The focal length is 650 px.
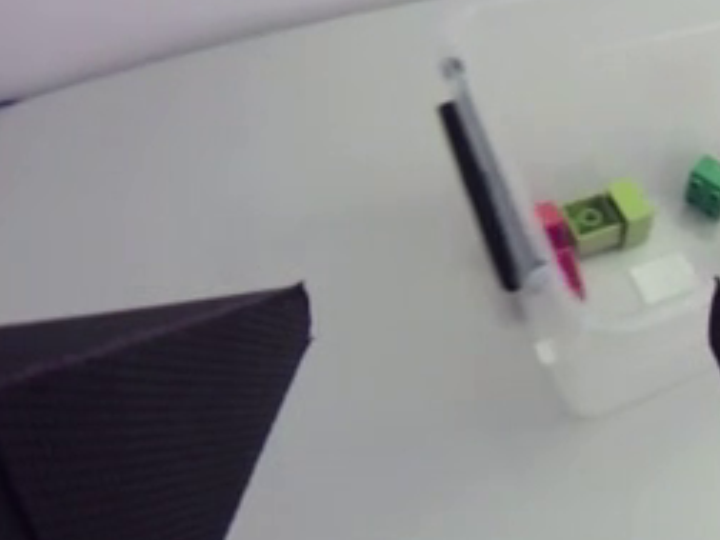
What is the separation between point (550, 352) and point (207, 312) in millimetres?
323

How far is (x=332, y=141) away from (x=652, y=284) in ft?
0.87

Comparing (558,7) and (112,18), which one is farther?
(112,18)

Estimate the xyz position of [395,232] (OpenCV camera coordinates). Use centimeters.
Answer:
(2.5, -2.6, 44.7)

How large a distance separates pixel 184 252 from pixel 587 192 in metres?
0.29

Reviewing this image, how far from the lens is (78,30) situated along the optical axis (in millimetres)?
577

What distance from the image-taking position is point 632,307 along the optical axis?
0.38m

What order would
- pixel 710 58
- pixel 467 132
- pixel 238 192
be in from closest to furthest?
pixel 467 132 → pixel 710 58 → pixel 238 192

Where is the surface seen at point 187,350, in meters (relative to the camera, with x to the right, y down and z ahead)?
(-0.022, 0.010, 0.079)

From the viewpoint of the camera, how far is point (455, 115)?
0.28m

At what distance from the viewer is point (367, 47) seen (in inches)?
22.01

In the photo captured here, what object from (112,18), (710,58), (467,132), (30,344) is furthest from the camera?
(112,18)

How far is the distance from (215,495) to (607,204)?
1.190 feet

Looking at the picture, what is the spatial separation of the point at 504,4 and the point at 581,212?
161mm

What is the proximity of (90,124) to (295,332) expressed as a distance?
21.68 inches

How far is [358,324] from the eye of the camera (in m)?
0.42

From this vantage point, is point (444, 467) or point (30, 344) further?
point (444, 467)

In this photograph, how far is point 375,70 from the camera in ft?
1.77

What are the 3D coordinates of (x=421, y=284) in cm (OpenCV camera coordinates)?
(4.0, 0.9, 42.2)

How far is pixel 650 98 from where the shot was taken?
0.35 m

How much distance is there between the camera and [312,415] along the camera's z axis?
390 millimetres

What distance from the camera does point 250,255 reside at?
18.14 inches

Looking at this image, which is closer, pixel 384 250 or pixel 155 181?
pixel 384 250
